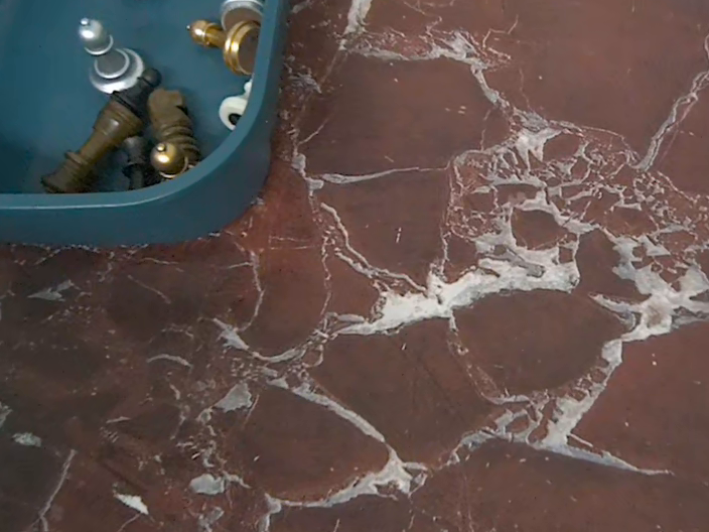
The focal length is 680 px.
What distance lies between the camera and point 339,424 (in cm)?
30.1

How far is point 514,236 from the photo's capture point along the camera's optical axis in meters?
0.319

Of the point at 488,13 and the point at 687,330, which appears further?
the point at 488,13

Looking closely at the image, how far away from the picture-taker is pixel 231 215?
1.066 feet

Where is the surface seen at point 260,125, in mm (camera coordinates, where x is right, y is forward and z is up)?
(-35, 294, 55)

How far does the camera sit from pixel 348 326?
31.5 cm

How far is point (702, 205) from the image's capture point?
31.3 centimetres

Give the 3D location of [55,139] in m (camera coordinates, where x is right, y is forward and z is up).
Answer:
(-0.134, 0.358, 0.058)

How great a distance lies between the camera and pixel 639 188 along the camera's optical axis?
1.049ft

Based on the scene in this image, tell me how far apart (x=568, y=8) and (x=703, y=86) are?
8.7 cm

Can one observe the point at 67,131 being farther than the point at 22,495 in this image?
Yes

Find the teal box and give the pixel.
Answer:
(91, 217)

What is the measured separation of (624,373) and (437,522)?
10.0cm

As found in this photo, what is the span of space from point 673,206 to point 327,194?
17.1 cm

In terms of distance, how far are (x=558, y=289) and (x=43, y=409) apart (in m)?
0.220

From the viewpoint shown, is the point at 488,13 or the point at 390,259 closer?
the point at 390,259

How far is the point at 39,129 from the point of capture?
360 mm

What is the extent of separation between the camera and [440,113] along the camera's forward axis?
0.346 meters
